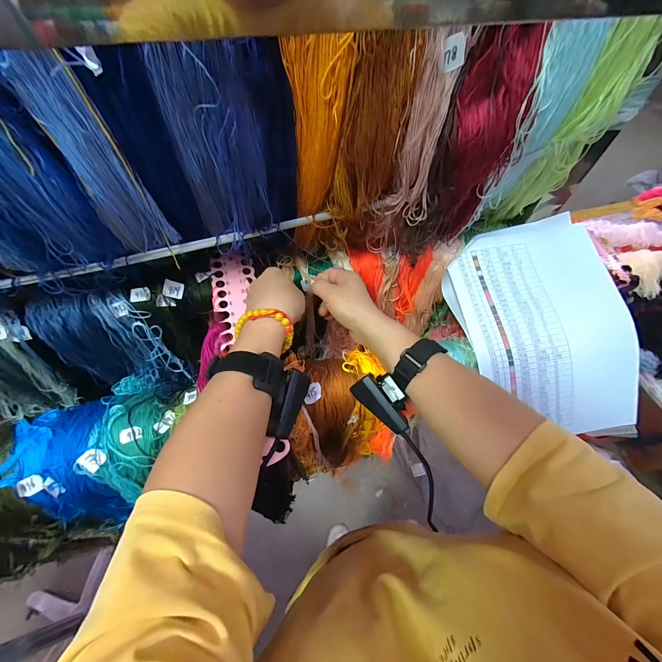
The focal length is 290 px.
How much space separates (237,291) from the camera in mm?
391

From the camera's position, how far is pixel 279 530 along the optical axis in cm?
117.6

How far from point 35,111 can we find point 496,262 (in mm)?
494

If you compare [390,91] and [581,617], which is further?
[390,91]

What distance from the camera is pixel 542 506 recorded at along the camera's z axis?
20.2cm

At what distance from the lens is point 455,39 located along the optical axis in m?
0.232

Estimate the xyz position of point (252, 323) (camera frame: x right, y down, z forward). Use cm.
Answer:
(-7.5, -0.7, 27.7)

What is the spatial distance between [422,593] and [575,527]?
118 mm

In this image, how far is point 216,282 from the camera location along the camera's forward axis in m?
0.391

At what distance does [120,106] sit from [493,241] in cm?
44.6

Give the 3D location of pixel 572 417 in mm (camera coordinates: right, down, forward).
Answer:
(327, 117, 395)

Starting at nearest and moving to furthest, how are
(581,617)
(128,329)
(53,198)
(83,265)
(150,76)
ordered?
(581,617)
(150,76)
(53,198)
(83,265)
(128,329)

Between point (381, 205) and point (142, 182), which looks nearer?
point (142, 182)

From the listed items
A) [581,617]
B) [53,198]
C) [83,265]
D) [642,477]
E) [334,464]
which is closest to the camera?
[581,617]

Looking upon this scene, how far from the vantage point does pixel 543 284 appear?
40.6 centimetres

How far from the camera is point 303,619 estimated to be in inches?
8.35

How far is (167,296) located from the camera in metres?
0.382

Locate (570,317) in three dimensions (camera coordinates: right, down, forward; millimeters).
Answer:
(323, -18, 394)

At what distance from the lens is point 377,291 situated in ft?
1.504

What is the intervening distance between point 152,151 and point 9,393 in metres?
0.438

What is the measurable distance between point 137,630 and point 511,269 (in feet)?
1.636

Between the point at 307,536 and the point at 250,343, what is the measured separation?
123.1 centimetres

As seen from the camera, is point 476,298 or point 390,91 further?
point 476,298
